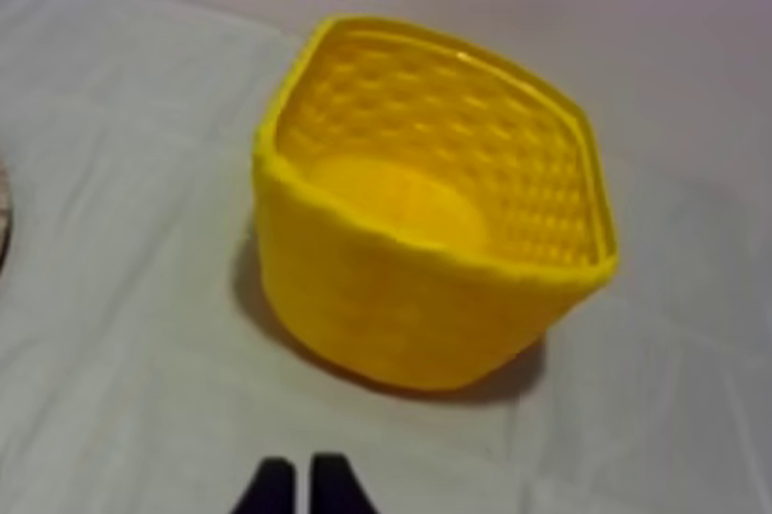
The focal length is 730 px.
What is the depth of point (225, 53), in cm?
54.3
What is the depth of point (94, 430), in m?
0.32
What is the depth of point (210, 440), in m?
0.33
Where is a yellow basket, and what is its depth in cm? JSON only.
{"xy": [430, 202], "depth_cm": 47.5}
